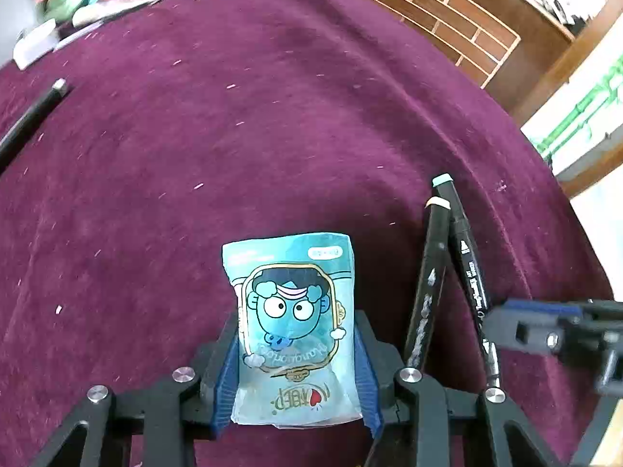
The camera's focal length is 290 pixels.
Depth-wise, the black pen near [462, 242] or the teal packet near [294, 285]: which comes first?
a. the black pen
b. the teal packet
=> b.
